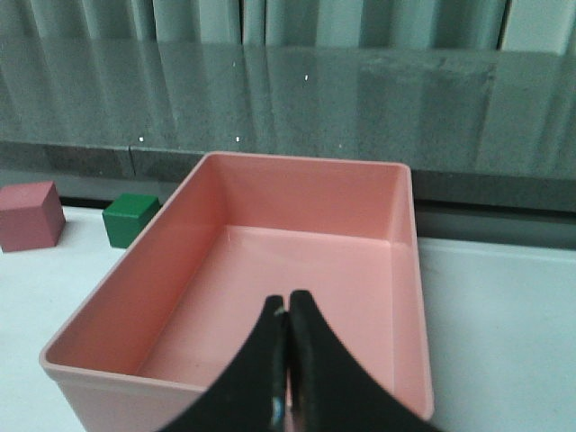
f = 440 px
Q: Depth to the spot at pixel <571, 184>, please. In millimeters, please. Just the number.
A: 484
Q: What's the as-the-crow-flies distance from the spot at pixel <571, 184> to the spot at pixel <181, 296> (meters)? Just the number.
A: 0.437
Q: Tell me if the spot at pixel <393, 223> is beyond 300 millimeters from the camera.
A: Yes
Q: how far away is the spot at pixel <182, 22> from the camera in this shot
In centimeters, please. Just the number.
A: 115.2
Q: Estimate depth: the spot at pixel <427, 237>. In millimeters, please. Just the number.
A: 566
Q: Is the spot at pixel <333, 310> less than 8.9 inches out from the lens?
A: No
